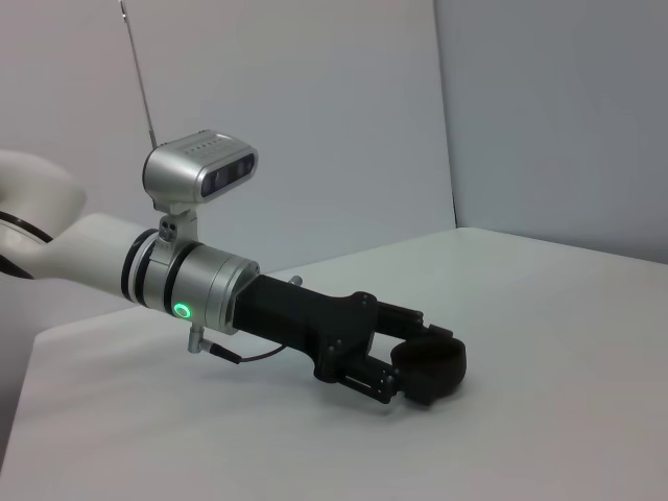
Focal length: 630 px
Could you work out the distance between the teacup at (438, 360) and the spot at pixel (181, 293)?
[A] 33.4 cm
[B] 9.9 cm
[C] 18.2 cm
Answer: C
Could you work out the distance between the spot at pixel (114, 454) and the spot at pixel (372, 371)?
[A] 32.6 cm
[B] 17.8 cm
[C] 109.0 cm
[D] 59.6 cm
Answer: B
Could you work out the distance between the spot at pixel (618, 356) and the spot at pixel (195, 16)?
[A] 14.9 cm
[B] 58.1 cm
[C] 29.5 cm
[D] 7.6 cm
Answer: B
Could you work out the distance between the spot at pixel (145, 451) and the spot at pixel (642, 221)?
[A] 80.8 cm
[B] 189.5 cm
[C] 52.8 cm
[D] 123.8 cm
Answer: C
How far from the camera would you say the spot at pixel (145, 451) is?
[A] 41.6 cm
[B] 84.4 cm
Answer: A
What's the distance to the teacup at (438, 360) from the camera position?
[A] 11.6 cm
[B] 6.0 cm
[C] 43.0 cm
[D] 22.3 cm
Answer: C
